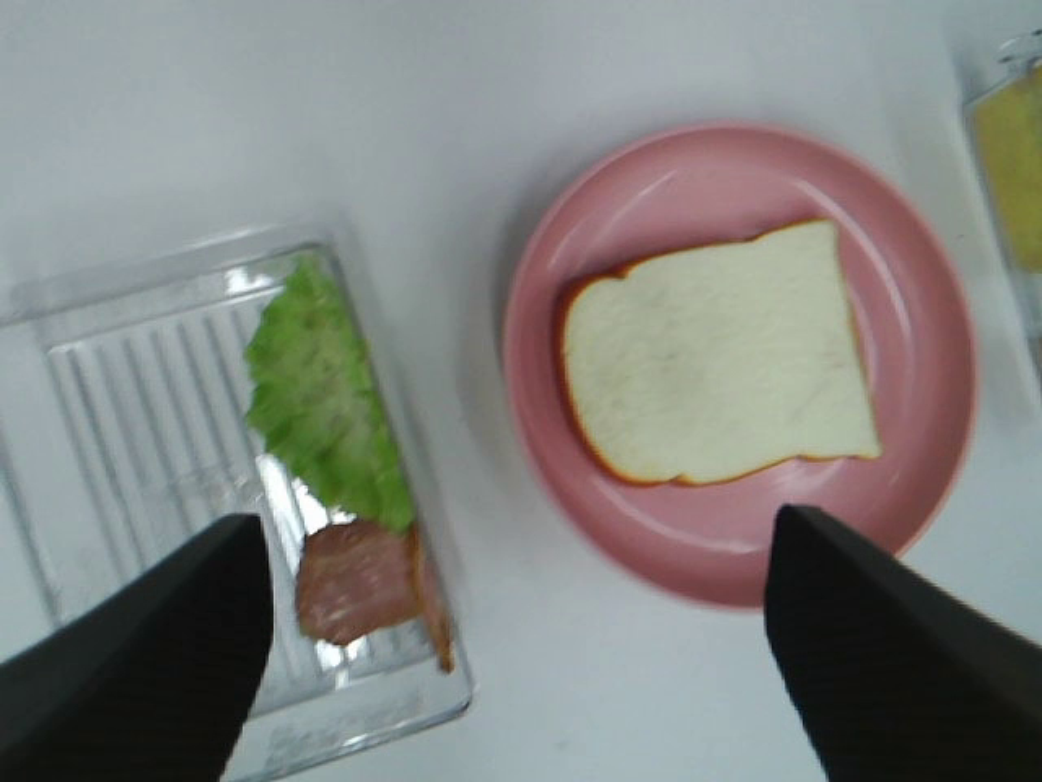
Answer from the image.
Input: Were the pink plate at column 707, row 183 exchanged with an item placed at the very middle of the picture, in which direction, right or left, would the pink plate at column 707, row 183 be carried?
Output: left
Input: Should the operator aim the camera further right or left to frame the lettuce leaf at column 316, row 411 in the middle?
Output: left
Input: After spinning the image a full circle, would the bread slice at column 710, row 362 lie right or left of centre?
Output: right
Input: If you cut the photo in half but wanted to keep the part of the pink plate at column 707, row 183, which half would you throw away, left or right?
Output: left
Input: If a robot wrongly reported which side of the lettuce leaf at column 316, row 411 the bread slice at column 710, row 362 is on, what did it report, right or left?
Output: left
